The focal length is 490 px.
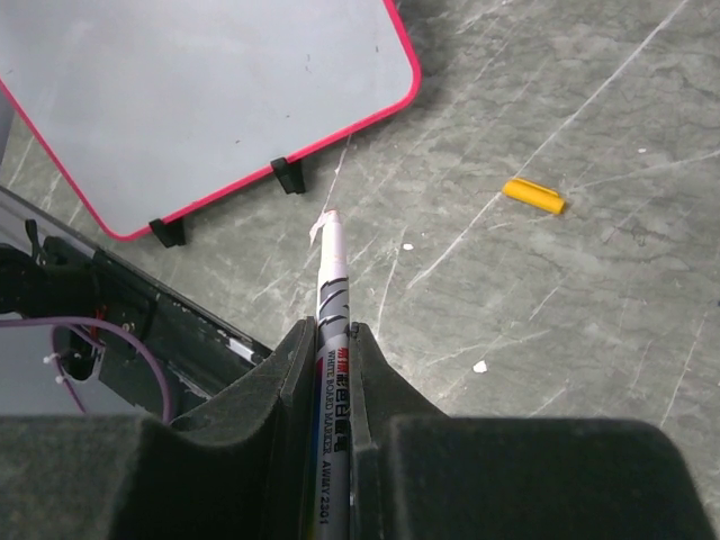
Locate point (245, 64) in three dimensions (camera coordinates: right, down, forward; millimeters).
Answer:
(-90, -162, 382)

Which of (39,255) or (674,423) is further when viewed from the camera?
(39,255)

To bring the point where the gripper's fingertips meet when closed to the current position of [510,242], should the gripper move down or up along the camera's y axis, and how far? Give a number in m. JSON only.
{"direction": "up", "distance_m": 0.038}

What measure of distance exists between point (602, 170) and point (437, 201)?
4.56 inches

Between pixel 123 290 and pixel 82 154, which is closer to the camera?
pixel 82 154

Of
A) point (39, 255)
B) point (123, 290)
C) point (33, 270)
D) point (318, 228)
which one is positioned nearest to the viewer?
point (318, 228)

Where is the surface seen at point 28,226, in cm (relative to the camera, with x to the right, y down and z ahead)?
(-39.6, -5.2, 57.1)

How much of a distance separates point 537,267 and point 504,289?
0.028 metres

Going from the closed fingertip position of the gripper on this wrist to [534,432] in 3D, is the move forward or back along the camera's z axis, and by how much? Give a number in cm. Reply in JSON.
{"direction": "back", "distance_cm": 11.5}

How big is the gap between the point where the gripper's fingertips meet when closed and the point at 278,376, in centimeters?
5.3

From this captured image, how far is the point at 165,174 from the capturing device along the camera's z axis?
17.46 inches

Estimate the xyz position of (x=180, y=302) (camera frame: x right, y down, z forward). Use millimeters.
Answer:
(-183, 33, 494)

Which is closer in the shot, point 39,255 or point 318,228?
point 318,228

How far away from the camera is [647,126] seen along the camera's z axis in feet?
1.043

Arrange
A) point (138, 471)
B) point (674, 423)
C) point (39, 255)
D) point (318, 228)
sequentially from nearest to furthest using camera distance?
point (138, 471), point (674, 423), point (318, 228), point (39, 255)

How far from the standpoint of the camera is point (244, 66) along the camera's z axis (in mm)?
383

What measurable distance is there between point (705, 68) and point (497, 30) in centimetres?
13.7

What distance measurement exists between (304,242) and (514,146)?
0.190 meters

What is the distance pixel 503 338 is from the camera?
35.4 cm

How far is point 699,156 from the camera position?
30.5 centimetres

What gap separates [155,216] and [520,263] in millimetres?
336

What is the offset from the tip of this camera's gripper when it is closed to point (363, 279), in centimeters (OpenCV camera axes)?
(1.1, -1.0, 25.6)

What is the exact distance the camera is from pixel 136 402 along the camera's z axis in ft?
1.678

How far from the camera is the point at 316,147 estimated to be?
398 mm

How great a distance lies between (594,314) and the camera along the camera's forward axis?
1.078 ft

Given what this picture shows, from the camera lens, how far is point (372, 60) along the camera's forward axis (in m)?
0.355

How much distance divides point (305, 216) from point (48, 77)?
0.848 feet
